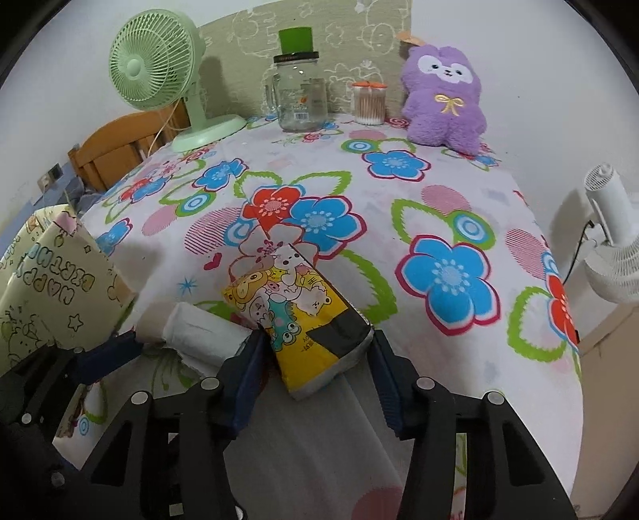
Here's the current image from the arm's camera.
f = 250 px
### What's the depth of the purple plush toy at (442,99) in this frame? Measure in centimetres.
That's 25.5 centimetres.

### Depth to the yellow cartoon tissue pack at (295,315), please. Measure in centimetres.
The yellow cartoon tissue pack at (295,315) sits about 10.9 centimetres away.

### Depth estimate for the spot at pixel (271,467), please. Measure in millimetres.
About 91 millimetres from the camera.

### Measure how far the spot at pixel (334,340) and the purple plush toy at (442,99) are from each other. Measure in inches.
Just about 14.3 inches.

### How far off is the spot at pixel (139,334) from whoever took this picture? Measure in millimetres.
Maybe 123 millimetres.

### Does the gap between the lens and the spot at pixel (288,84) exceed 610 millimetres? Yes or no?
No

